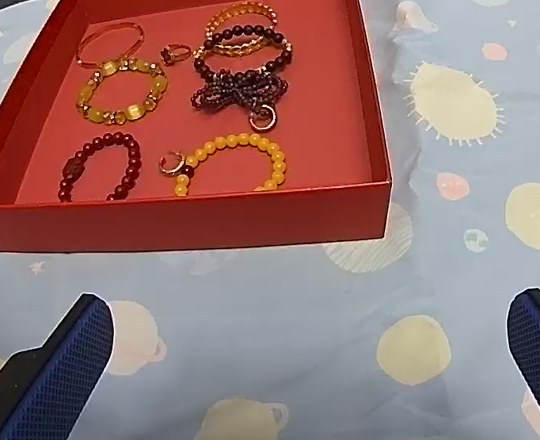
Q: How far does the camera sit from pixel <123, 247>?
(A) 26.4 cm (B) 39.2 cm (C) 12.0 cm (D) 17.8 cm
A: (A) 26.4 cm
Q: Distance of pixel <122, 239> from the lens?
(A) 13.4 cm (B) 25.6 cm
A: (B) 25.6 cm
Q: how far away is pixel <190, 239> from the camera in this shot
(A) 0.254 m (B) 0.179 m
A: (A) 0.254 m
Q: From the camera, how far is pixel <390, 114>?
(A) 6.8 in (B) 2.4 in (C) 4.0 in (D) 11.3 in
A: (D) 11.3 in
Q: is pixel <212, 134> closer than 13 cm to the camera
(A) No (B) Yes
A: (A) No
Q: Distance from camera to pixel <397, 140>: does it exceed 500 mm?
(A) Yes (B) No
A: (B) No
